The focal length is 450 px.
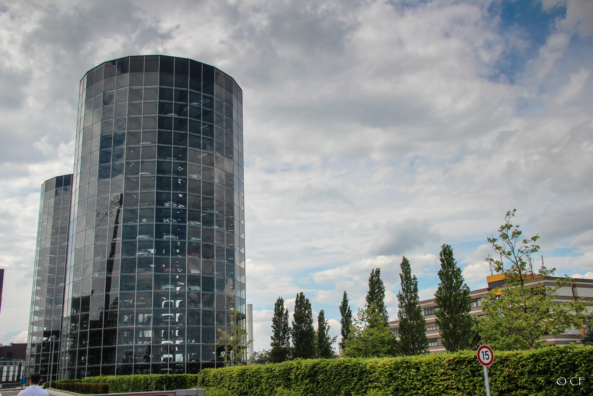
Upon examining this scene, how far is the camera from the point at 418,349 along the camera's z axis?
56.8 m

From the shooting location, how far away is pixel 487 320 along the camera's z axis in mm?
28750

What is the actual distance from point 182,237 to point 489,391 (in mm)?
36032

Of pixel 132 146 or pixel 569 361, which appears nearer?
pixel 569 361

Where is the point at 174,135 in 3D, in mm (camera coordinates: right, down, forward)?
(-13122, -6711, 48094)

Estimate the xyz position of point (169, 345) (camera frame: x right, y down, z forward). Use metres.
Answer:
(-11.90, 13.87, 41.97)

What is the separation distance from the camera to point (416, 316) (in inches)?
2324

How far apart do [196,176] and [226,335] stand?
16.7 meters

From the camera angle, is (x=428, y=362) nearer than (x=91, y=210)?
Yes

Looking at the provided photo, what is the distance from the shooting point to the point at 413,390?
690 inches

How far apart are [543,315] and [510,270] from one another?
11.3 ft

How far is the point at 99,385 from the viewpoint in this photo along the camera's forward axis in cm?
3462

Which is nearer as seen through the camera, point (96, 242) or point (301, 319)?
point (96, 242)

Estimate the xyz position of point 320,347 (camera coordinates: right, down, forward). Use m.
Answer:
(3.68, 22.61, 67.56)

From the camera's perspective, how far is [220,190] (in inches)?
1954

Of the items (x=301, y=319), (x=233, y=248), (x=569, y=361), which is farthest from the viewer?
(x=301, y=319)

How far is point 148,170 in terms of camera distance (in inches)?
1832

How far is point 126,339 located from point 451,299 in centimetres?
3442

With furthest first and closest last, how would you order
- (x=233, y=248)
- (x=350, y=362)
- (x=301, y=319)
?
(x=301, y=319)
(x=233, y=248)
(x=350, y=362)

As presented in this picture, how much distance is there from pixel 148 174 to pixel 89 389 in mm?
20700

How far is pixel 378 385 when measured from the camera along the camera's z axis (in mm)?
18906

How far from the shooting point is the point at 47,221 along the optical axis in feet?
261

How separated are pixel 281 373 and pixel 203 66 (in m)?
38.2
